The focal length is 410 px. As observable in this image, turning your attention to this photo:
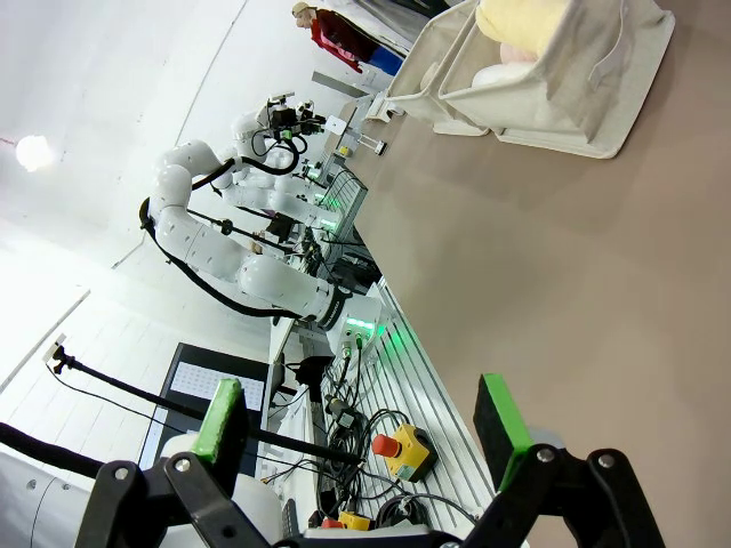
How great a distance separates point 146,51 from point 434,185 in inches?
189.95

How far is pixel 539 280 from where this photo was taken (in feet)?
1.363

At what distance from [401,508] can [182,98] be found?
487.6 cm

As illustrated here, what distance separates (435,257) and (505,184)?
0.170 m

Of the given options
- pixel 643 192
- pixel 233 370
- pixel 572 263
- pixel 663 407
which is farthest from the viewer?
pixel 233 370

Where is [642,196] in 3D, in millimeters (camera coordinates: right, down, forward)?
(252, -78, 316)

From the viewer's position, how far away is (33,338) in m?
2.517

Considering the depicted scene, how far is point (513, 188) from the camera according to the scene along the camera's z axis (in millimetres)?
521

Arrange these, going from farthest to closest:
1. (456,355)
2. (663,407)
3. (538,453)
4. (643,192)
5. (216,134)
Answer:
(216,134) → (456,355) → (643,192) → (663,407) → (538,453)

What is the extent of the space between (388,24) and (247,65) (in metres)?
3.228

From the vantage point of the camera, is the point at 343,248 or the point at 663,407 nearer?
the point at 663,407

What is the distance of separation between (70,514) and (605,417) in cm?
46.6

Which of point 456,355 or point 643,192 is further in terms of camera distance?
point 456,355

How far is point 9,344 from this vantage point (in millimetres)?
2297

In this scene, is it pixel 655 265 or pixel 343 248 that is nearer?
pixel 655 265

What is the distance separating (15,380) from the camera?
209.1cm

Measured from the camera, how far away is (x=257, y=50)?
14.242 ft

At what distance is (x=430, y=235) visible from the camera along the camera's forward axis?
27.87 inches

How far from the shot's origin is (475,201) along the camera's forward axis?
0.609 meters

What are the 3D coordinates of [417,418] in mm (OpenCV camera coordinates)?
(100, 266, 779)

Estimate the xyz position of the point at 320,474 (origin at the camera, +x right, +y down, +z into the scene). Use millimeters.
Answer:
(-123, 514, 1029)

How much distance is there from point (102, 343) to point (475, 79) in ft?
11.392

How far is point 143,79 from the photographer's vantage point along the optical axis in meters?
3.964
